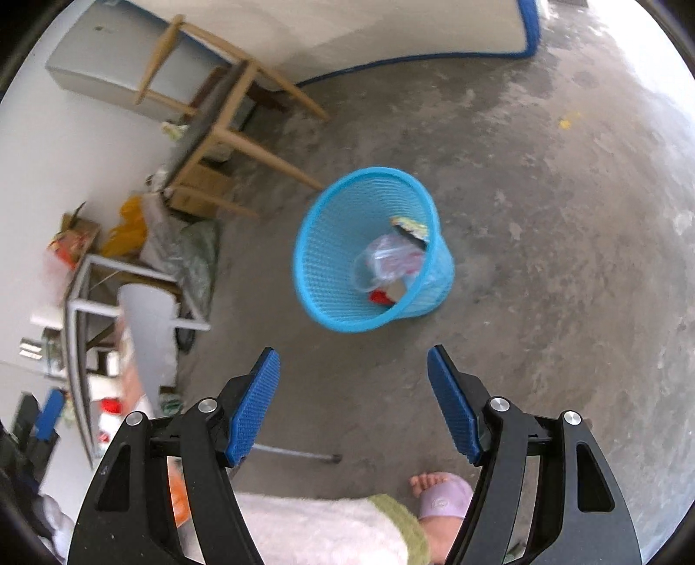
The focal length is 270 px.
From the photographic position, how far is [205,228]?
1.15 m

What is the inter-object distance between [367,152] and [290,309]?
50.9 cm

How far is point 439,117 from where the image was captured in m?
0.59

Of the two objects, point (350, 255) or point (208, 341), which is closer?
point (350, 255)

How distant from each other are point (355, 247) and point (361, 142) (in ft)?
1.43

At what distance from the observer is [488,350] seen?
44.7 cm

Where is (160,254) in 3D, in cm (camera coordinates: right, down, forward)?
(-93.2, -14.7, 105.2)

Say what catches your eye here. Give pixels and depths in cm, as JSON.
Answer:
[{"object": "yellow snack packet", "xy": [411, 226], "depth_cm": 45.7}]

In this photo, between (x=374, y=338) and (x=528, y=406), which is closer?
(x=528, y=406)

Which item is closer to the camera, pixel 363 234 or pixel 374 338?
pixel 363 234

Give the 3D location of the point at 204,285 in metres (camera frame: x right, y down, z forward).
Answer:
(-0.663, 0.004, 1.070)

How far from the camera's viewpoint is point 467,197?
51.9 cm

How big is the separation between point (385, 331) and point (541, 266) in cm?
35.3

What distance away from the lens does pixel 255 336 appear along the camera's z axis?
2.786 feet

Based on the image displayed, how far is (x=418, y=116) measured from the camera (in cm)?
62.9

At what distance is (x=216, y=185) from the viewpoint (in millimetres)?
1274

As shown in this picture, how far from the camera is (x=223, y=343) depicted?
38.54 inches

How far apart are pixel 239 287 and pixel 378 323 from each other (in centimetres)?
78.3
